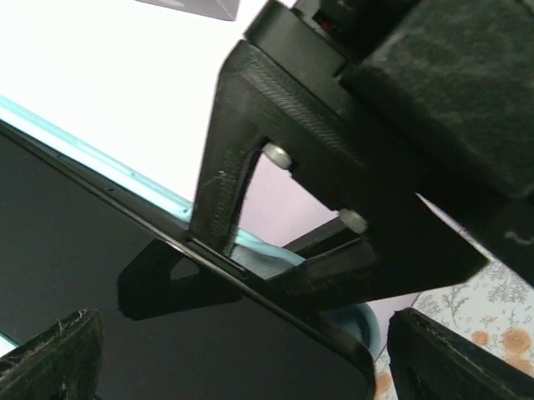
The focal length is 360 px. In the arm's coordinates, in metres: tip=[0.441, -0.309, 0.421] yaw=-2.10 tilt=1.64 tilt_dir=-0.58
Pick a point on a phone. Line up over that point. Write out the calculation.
Phone: at (35, 241)
Spot straight below the gripper: (243, 329)
Offset right in the image ~ -0.034 m
Offset up in the image ~ 0.015 m
Image right, in the arm's axes = (cos(yaw), sin(yaw)) = (cos(-2.10), sin(-2.10)) = (-0.505, -0.863)
Image up, in the arm's axes = (-sin(yaw), cos(yaw)) = (0.863, -0.505)
Move = offset right * image right + offset up * image up = -0.034 * (-0.505, -0.863) + 0.015 * (0.863, -0.505) = (0.030, 0.022) m
Goal = tip + move = (0.441, -0.309) + (0.030, 0.022) = (0.471, -0.287) m
Distance to move = sqrt(0.030**2 + 0.022**2) = 0.037 m
Lined up already (within 0.02 m)? 0.037 >= 0.02, so no
